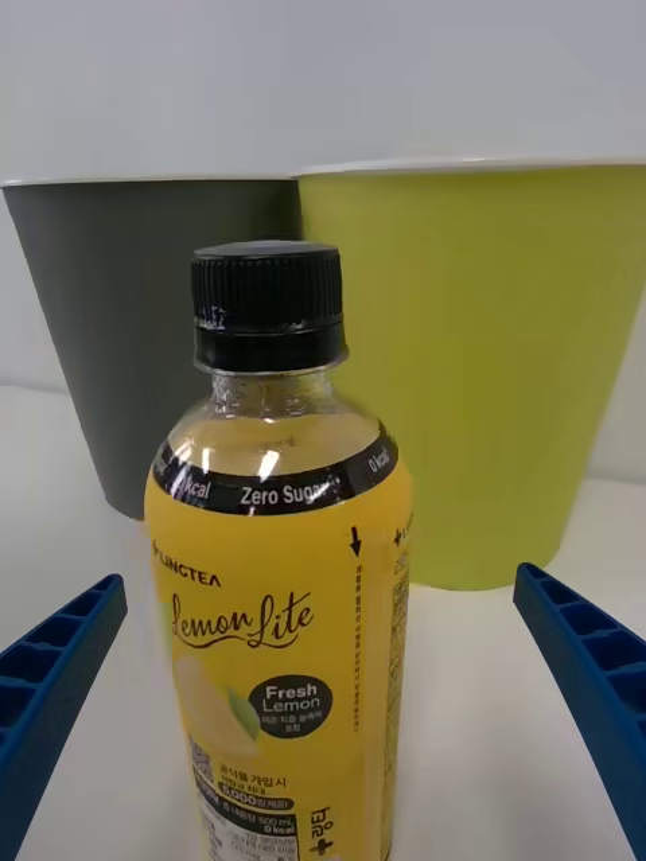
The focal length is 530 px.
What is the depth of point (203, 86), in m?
0.42
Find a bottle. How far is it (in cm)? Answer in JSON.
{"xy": [279, 536], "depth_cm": 9.7}
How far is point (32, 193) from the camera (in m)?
0.28
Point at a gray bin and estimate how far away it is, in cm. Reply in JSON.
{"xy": [113, 285], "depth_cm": 29.6}
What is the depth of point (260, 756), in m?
0.12
